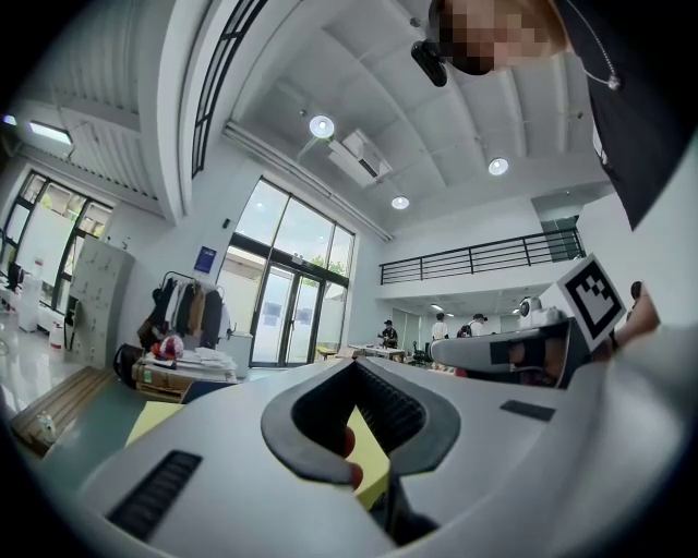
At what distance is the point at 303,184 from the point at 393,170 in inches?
105.44

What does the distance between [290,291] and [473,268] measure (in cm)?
483.2

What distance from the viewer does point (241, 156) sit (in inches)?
114.66

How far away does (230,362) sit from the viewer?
175.4 centimetres

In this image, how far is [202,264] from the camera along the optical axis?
2324 mm

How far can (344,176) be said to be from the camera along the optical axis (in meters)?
4.660

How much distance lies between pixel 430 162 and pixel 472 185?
166.3cm

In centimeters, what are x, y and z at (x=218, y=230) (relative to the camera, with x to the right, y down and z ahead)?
(-253.0, -86.9, 258.3)

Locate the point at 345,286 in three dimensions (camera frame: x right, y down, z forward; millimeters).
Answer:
(-196, 317, 5106)

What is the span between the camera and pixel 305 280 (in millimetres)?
4225

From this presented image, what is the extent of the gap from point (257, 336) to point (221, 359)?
1542mm

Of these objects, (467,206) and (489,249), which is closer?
(489,249)

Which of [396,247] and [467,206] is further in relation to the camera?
[396,247]

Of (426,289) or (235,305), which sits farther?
(426,289)

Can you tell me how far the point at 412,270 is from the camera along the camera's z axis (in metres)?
5.173

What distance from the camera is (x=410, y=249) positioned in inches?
215.45

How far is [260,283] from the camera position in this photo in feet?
10.982
